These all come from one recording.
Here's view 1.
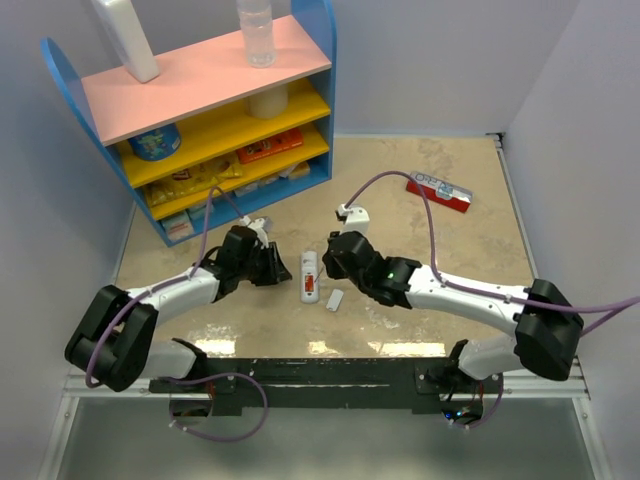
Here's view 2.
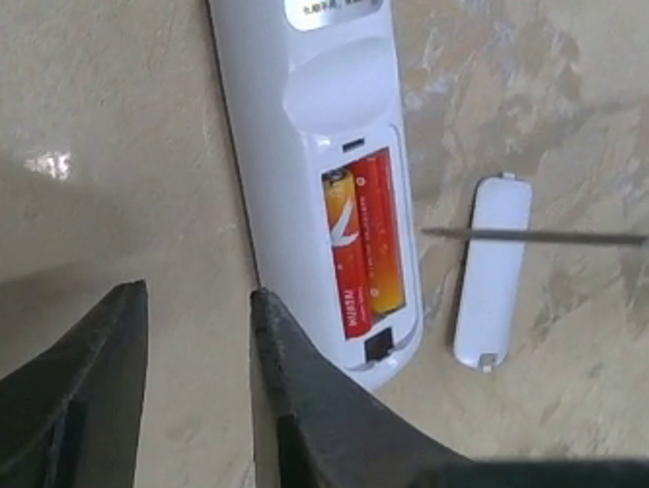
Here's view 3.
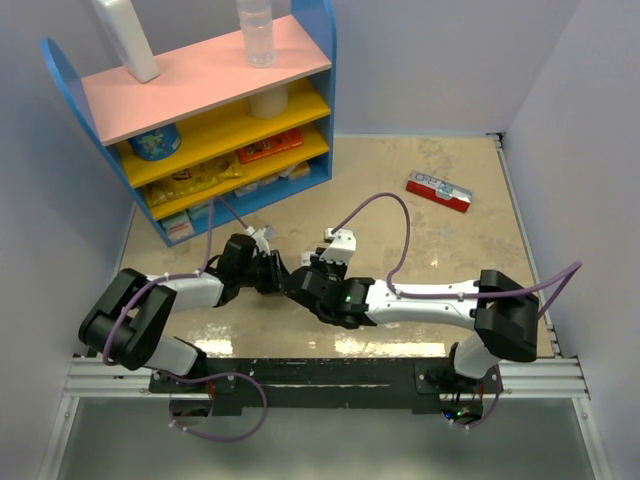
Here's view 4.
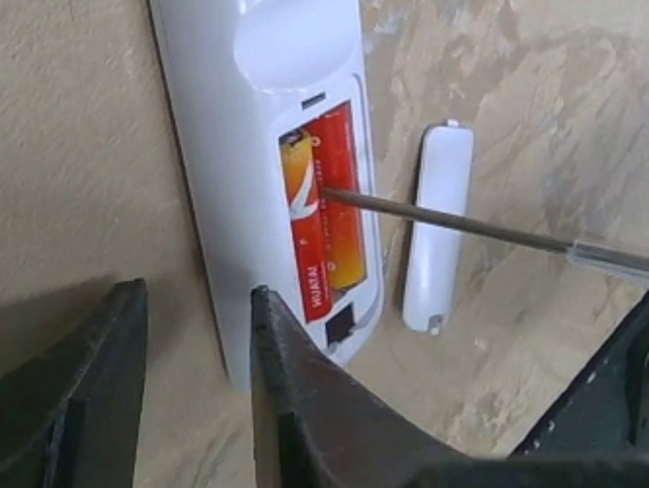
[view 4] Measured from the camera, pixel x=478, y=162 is 250 mm away.
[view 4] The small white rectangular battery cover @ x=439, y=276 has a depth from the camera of 234 mm.
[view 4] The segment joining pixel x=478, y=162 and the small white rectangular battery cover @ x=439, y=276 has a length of 42 mm.
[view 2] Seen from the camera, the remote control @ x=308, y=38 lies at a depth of 164 mm.
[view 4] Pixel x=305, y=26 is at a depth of 138 mm.
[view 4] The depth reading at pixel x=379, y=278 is 189 mm.
